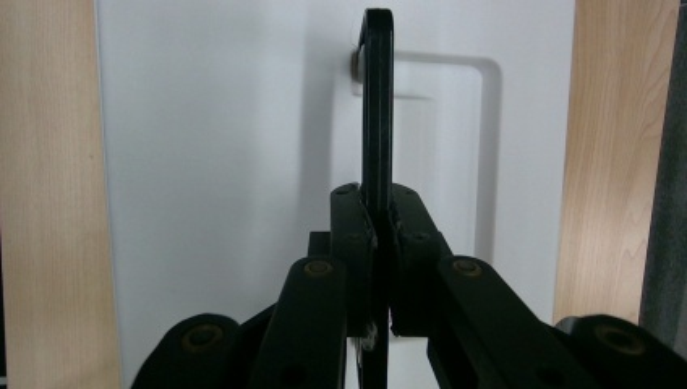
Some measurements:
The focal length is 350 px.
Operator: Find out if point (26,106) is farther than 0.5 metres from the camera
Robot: no
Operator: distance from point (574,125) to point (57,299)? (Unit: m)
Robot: 0.482 metres
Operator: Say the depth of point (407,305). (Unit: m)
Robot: 0.080 metres
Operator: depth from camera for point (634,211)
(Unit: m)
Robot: 0.362 metres
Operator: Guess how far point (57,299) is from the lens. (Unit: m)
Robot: 0.278 metres
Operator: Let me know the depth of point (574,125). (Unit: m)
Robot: 0.341 metres
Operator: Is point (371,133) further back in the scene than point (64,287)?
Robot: no
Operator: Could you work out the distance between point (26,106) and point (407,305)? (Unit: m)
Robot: 0.321 metres
